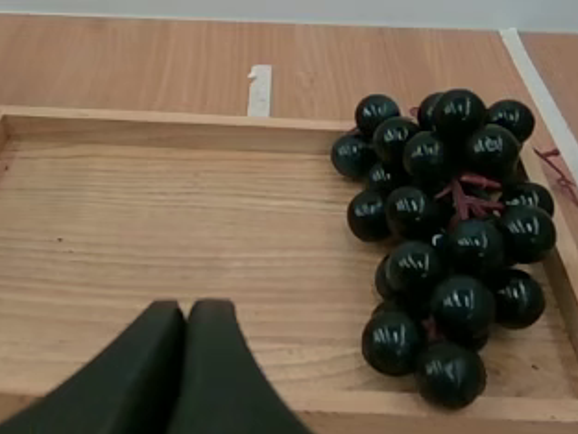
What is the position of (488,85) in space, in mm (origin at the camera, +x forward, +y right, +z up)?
(420, 118, 78)

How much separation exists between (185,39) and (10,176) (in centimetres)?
16.7

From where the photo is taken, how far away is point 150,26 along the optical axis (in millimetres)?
461

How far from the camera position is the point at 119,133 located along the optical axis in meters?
0.34

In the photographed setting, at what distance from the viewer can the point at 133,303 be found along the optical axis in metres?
0.28

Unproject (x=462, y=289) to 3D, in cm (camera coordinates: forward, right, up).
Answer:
(23.6, 5.6, -2.3)

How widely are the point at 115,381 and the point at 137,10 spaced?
421 millimetres

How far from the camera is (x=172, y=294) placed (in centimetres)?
28.0

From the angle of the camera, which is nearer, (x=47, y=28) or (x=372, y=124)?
(x=372, y=124)

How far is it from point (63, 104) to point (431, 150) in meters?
0.21

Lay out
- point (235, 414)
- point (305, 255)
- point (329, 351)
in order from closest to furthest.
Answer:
point (235, 414)
point (329, 351)
point (305, 255)

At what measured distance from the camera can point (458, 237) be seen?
0.819ft

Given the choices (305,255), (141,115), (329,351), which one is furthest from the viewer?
(141,115)

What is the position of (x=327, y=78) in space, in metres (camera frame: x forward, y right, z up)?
(0.421, 0.023, 0.083)

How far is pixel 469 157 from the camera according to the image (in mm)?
275

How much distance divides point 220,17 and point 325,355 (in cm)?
28.3

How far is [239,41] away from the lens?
450mm

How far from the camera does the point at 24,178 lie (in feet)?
1.07

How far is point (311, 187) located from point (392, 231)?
6.4 centimetres

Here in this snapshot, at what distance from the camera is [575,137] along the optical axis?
38.3 centimetres

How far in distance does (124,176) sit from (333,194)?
9.6 cm

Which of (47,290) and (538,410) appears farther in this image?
(47,290)

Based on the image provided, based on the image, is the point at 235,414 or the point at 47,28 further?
the point at 47,28
